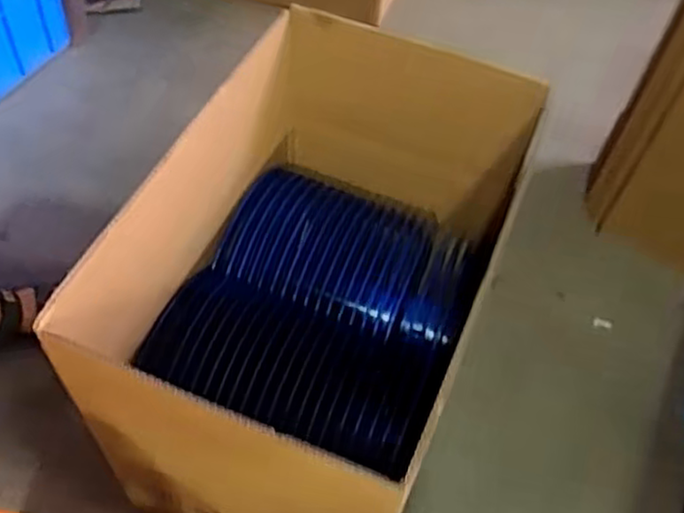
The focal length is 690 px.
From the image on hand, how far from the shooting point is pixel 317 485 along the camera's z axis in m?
0.59

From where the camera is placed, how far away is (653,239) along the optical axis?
140.6 cm

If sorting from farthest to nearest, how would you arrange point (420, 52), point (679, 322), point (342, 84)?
point (679, 322)
point (342, 84)
point (420, 52)

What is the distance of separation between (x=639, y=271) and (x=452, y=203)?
54.8 cm

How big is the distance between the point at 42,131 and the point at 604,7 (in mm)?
1629

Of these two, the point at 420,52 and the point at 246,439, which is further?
the point at 420,52

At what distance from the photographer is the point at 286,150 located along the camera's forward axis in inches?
43.82

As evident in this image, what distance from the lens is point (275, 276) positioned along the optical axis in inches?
38.60

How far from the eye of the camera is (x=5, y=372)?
1.10m

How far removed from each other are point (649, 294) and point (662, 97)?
0.36m

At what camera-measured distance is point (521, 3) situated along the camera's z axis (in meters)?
2.22

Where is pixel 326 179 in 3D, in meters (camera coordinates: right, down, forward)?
(-0.026, -0.121, 1.112)

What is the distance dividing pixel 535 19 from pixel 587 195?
37.19 inches

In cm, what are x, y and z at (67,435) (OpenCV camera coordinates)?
(-44.2, 28.8, 107.5)

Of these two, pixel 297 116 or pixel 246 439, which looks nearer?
pixel 246 439

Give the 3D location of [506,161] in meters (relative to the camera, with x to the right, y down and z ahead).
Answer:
(0.221, -0.128, 0.960)

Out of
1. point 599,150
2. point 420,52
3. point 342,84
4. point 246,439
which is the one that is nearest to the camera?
point 246,439

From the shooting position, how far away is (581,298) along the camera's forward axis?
1338 millimetres

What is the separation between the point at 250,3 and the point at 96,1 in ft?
1.30

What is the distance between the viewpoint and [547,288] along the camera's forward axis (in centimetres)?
134.9

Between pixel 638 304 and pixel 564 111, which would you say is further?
pixel 564 111

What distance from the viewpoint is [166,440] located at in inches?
26.89

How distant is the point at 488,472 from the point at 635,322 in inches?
16.84
